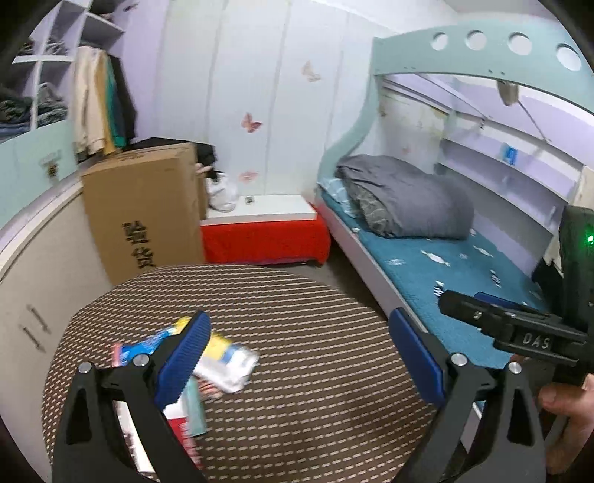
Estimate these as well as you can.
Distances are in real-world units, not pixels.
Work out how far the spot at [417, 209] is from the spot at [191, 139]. Approximately 139.6 centimetres.
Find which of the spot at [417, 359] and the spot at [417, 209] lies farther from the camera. The spot at [417, 209].
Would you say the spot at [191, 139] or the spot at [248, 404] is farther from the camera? The spot at [191, 139].
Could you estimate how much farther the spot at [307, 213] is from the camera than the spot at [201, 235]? Approximately 22.7 centimetres.
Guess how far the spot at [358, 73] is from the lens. Approximately 118.6 centimetres.
